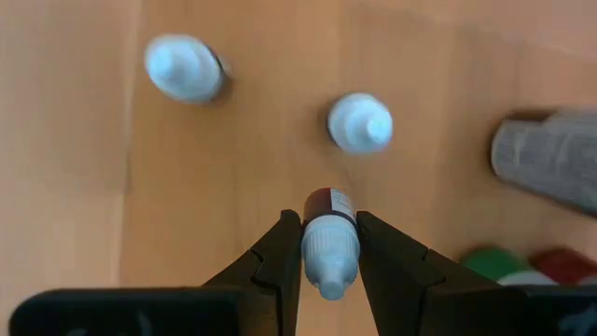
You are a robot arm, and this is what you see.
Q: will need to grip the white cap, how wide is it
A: About 15 millimeters across.
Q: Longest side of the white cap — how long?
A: Best guess, 25 millimeters.
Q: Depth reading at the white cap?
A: Estimated at 87 millimeters.
